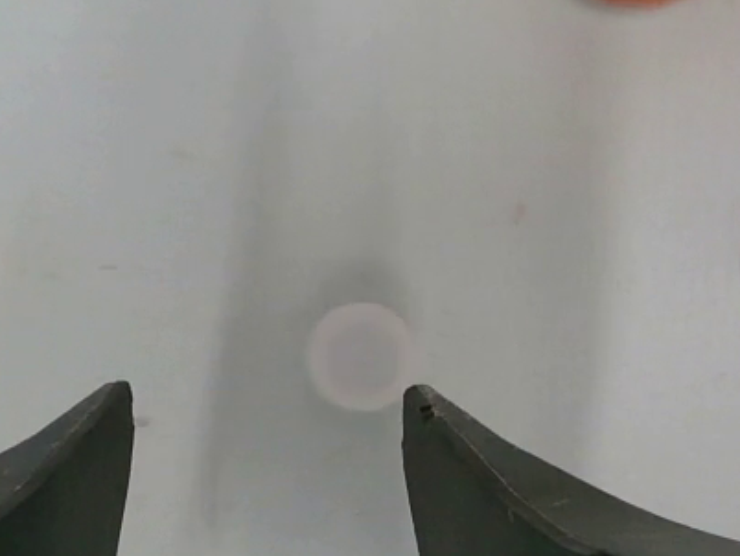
(1) Would shifting the white cap at (359, 345) to the right be the way to align it with the stationary gripper? True or false?
Solution: False
(2) If the camera-carrying gripper advances 2 cm, do the fingertips stop short of the point even with the white cap at (359, 345)? True or false?
Solution: True
